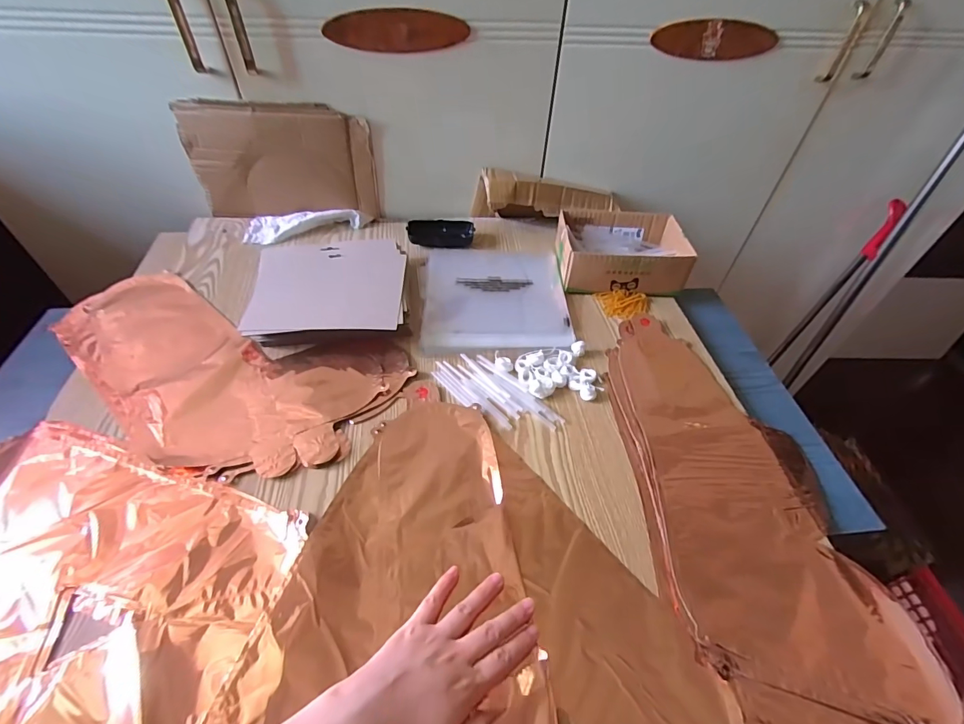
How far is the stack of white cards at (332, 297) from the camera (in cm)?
60.3
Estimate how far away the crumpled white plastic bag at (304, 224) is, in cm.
73.6
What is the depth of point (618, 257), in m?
0.641
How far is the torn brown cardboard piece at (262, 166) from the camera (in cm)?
70.5
